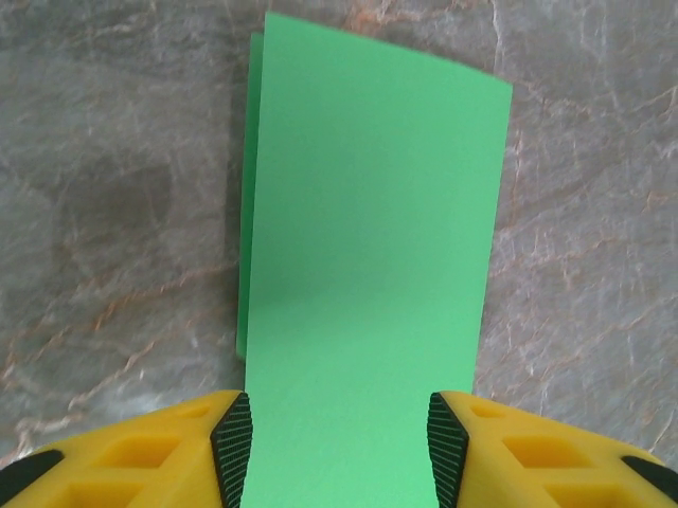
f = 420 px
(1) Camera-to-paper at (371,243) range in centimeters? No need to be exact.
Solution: 13
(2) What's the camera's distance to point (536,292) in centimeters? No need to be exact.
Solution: 19
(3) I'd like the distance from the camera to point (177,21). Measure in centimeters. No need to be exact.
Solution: 11
